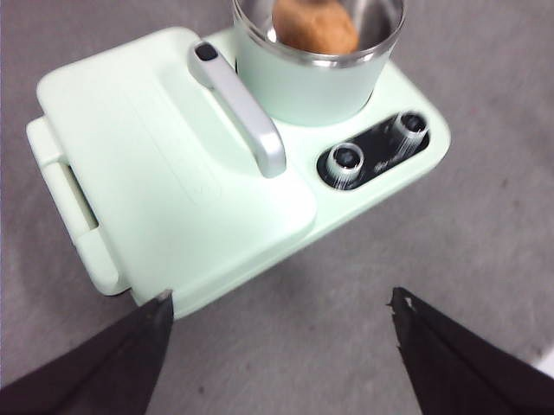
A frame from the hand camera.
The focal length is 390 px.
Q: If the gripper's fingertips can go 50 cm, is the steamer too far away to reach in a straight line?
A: No
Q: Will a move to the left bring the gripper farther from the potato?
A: Yes
